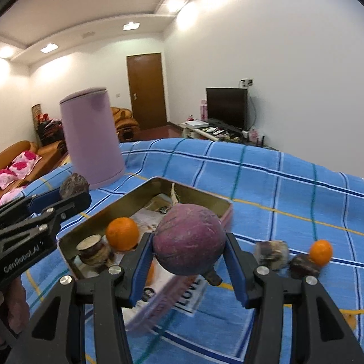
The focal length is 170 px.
[request] distance from camera to the surface at (260, 203)?
[reply] Approximately 276 mm
[request] Range to the surface at (171, 133)?
[reply] Approximately 3730 mm
[request] whether the round purple root at (189, 243) is farther from the viewer than the chunk at (93, 249)
Answer yes or no.
[reply] No
[request] depth of the surface at (310, 134)
[reply] Approximately 1027 mm
[request] Camera distance of the surface at (122, 86)?
[reply] Approximately 3599 mm
[request] what's the gap in depth from the surface at (290, 189) to the surface at (179, 117)
[reply] Approximately 3344 mm
[request] What is the true 3D distance from the chunk at (93, 249) to the surface at (122, 86)?
[reply] Approximately 4415 mm
[request] So is the surface at (65, 86) further from the camera than 1700 mm, would you say? Answer yes or no.
[reply] Yes
